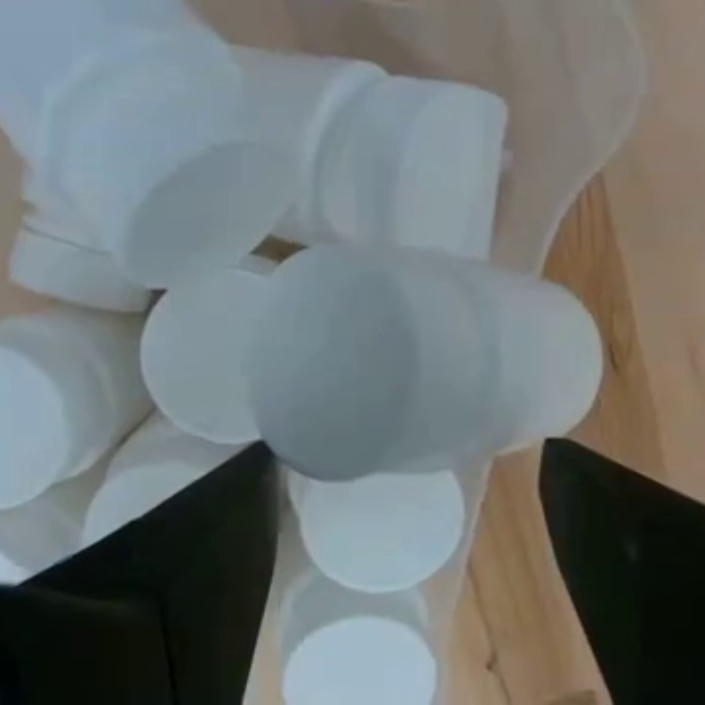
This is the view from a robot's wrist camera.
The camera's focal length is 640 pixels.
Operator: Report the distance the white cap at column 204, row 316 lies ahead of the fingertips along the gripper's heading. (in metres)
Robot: 0.024
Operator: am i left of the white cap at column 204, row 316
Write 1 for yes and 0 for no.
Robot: 0
